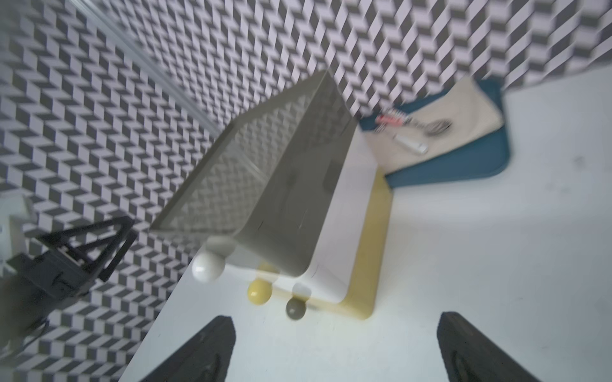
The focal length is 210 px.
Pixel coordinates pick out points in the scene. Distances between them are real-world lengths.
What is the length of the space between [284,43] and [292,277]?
17.86 inches

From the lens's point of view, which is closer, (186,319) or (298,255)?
(298,255)

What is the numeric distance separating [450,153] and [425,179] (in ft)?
0.20

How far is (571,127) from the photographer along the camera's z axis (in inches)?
10.99

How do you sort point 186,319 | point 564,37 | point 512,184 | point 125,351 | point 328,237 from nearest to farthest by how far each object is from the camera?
point 328,237
point 512,184
point 564,37
point 186,319
point 125,351

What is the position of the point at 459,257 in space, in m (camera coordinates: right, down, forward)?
(0.169, 0.067, 0.263)

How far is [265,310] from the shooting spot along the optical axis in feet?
1.20

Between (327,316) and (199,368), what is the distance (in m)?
0.26

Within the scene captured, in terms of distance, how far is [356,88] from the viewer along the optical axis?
470 mm

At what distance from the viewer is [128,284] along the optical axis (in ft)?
1.83

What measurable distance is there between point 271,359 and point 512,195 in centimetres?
38.9

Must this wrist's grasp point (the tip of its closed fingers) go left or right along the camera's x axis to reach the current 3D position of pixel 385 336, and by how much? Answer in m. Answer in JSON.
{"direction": "right", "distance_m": 0.071}

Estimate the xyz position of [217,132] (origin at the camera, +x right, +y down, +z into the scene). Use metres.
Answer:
(-0.364, -0.220, 0.752)

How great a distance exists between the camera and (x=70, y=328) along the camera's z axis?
1.568ft

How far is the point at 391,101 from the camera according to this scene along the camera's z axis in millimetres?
469

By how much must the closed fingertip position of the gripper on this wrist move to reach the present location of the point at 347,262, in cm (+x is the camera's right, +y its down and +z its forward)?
(2.4, 1.5, 14.8)

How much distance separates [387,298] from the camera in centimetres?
28.0

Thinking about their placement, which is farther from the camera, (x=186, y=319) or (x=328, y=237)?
(x=186, y=319)

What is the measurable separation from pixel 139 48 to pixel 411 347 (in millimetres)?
876

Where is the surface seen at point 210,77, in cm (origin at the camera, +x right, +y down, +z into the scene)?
(-30.2, -31.0, 58.2)

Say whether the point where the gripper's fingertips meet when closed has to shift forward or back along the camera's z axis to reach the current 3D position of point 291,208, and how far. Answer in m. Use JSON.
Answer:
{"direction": "forward", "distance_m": 0.083}

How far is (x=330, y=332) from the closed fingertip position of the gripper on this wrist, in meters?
0.23

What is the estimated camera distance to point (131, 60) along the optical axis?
59.3cm

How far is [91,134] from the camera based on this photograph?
1.731 ft

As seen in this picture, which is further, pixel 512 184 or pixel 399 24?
pixel 399 24

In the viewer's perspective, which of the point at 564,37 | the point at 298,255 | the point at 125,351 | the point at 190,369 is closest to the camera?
the point at 190,369

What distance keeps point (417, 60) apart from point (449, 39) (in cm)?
5.4
